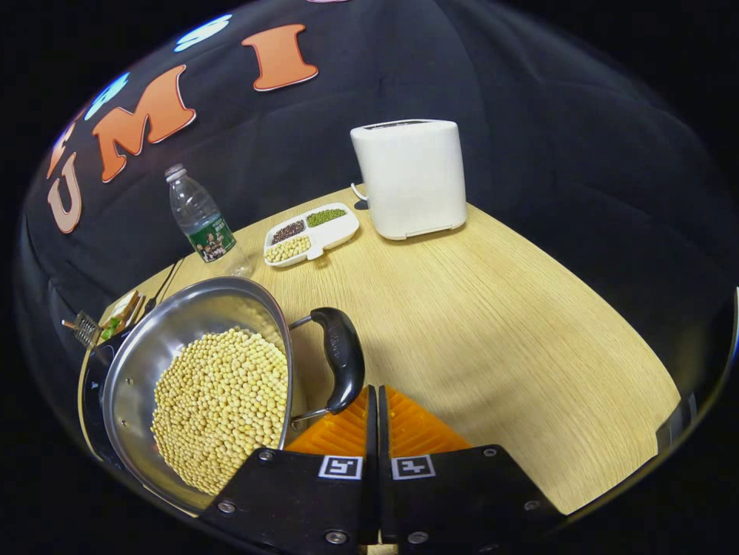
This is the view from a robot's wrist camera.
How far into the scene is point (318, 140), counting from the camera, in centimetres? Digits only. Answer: 50.2
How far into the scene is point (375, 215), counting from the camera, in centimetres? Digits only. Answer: 29.1
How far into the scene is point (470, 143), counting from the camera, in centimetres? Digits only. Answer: 55.3
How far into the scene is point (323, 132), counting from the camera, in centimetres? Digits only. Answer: 49.3
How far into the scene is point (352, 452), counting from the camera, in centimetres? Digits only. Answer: 7.4
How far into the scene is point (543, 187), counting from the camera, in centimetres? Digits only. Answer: 48.8
